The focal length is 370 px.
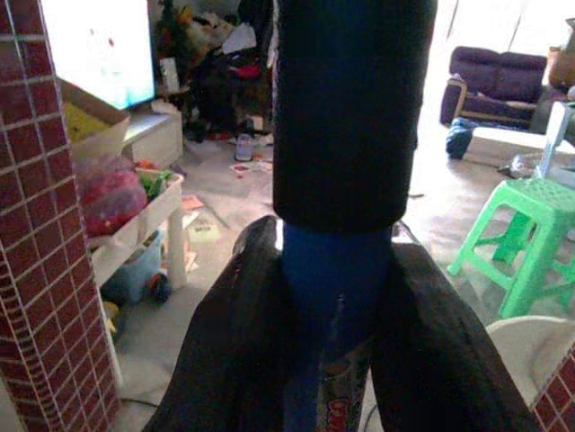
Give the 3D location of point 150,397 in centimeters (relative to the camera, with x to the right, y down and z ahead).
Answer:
(-33.6, 45.5, 90.4)

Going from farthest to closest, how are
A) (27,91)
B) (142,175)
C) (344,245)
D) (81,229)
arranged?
1. (142,175)
2. (81,229)
3. (27,91)
4. (344,245)

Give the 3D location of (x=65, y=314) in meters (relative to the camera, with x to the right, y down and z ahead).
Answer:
(-0.368, 0.168, 0.607)

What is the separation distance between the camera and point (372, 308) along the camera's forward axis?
0.232 ft

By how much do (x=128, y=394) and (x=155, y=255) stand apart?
1.393 ft

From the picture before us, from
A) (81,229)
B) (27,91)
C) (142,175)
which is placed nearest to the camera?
(27,91)

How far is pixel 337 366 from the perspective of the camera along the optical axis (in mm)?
76

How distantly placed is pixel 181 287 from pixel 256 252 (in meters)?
1.23

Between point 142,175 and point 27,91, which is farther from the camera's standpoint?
point 142,175

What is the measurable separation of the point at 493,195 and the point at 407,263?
4.490 ft

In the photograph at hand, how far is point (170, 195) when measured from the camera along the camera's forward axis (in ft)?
3.37

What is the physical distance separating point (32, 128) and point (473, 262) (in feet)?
4.34

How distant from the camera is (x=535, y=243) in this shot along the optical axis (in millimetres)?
1129

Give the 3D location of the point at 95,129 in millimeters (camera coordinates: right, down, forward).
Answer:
(-533, -234, 1019)

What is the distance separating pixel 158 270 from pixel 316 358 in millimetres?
1240

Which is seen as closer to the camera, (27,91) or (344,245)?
(344,245)

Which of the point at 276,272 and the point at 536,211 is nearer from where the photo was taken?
the point at 276,272

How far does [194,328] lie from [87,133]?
111.4 cm

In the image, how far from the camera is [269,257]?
0.07 m

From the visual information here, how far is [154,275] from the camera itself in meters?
1.18

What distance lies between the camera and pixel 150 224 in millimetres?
944

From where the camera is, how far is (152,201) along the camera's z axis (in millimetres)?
1002

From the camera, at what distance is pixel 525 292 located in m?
1.15
